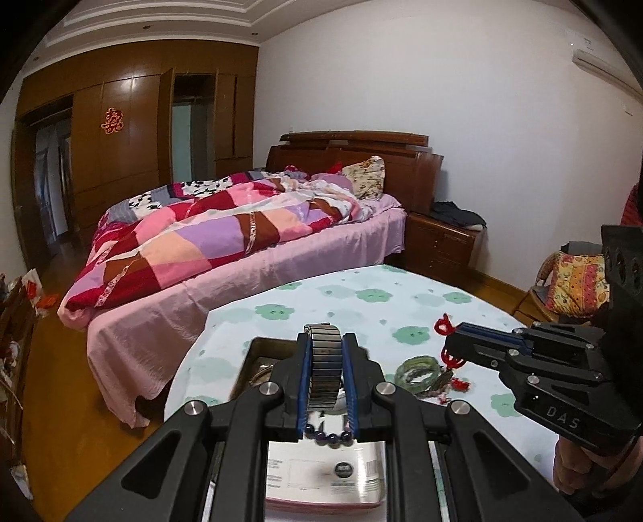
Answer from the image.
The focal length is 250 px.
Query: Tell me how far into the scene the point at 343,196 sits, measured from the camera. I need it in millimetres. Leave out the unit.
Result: 1460
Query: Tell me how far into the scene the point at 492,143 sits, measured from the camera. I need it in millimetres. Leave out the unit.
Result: 1303
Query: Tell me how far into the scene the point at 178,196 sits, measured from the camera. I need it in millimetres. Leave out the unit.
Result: 1600
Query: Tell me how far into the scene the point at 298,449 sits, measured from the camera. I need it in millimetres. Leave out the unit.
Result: 206
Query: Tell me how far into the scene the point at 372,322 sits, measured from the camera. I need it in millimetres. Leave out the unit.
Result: 403
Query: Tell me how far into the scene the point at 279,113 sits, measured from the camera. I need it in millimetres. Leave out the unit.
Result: 2628
